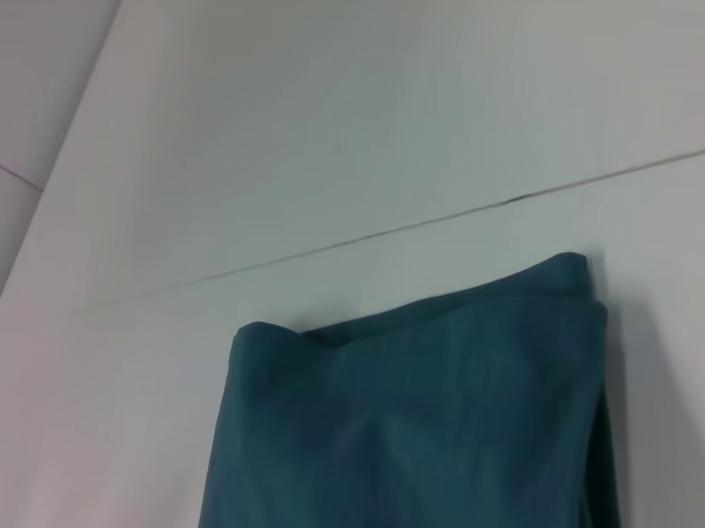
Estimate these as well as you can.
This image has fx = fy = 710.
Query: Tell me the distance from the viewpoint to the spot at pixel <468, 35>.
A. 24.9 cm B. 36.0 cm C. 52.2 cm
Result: C
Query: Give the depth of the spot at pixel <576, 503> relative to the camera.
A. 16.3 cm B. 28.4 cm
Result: B
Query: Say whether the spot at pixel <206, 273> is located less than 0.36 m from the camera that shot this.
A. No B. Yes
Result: A
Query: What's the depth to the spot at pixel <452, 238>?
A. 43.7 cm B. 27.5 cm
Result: A
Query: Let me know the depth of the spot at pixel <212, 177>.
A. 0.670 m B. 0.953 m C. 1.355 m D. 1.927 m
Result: A
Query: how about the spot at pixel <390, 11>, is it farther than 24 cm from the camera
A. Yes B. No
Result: A
